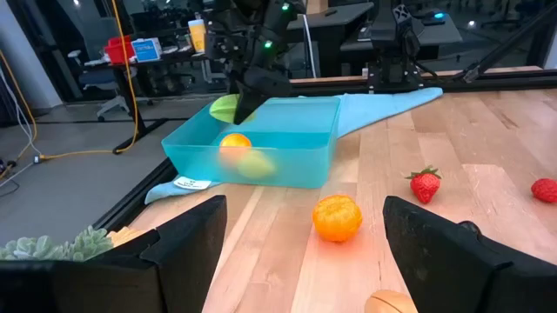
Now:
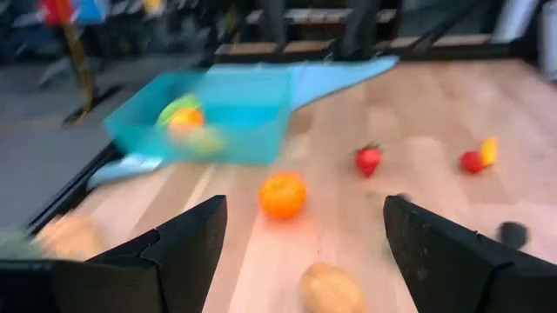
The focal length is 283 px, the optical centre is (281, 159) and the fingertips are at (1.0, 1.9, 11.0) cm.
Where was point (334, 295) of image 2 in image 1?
out of view
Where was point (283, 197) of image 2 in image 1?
[336, 220]
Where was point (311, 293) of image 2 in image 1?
out of view
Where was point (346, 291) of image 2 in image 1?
out of view
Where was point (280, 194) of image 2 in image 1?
[333, 217]
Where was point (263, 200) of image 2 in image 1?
[315, 222]
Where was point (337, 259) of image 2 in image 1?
[400, 286]
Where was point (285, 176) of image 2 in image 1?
[337, 199]
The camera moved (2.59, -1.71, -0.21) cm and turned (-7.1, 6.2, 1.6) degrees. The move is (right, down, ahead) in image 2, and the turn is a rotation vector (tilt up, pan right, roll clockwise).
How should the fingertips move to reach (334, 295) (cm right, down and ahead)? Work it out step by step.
In image 1: out of view, so can't triangulate
Depth ~ 20.5 cm
Right of the camera ~ 3.9 cm
Down from the camera ~ 10.0 cm
From the fingertips = (right, down, depth) - fingertips = (3.9, 10.0, 20.5) - (1.0, 1.9, 11.0) = (2.9, 8.1, 9.5) cm
Between the fingers? no
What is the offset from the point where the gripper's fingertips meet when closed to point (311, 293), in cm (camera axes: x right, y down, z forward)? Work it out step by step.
In image 1: out of view, so can't triangulate
Depth ~ 21.4 cm
Right of the camera = (x - centre x) * depth / focal length = (311 - 281) * 21.4 / 283 = 2.3 cm
Down from the camera = (y - centre y) * depth / focal length = (293 - 159) * 21.4 / 283 = 10.1 cm
From the fingertips = (right, down, depth) - fingertips = (2.3, 10.1, 21.4) - (1.0, 1.9, 11.0) = (1.3, 8.2, 10.4) cm
Between the fingers? no
